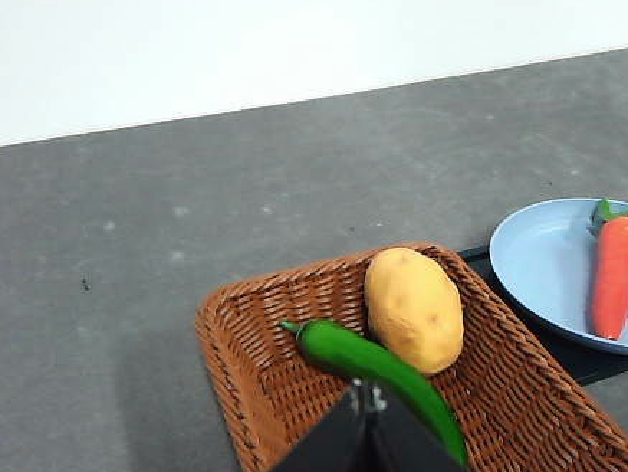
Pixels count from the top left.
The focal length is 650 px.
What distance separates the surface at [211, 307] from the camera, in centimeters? The z-distance from the camera to the surface at [211, 307] is 43.1 centimeters.
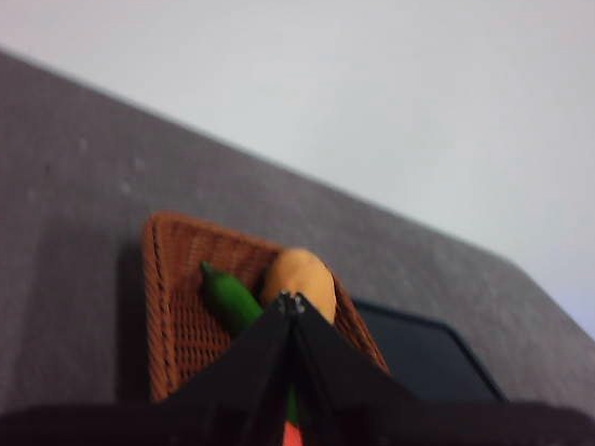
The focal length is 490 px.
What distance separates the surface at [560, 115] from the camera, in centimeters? The z-distance from the camera to the surface at [560, 115] is 101.2 centimeters.
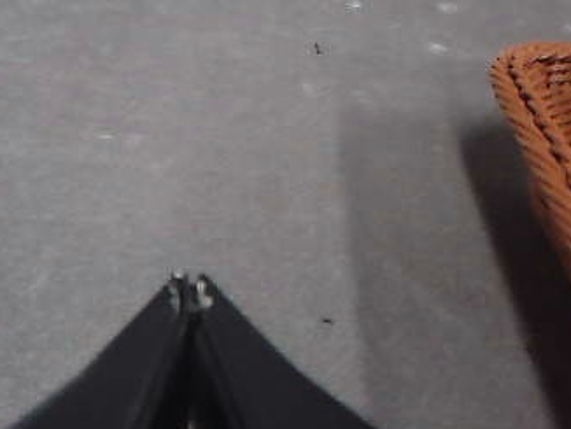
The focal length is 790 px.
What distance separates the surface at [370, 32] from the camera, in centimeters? The z-distance from the camera to the surface at [370, 32] is 53.4 centimeters.
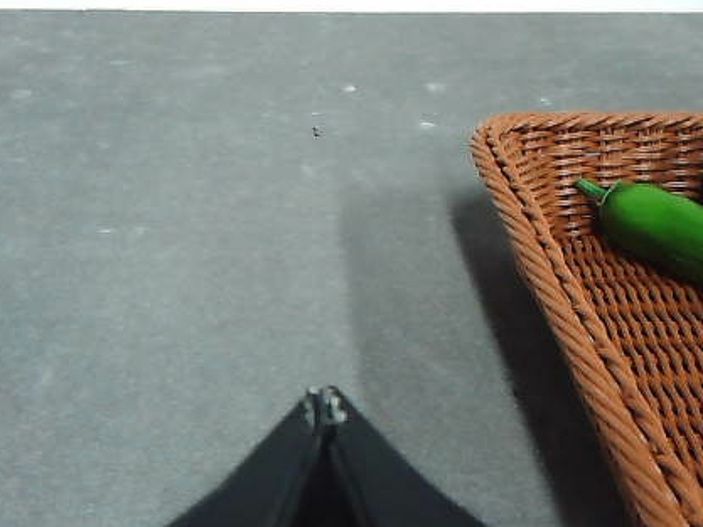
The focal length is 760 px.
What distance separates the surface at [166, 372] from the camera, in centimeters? The z-distance from the camera to the surface at [166, 372] is 30.6 centimeters.
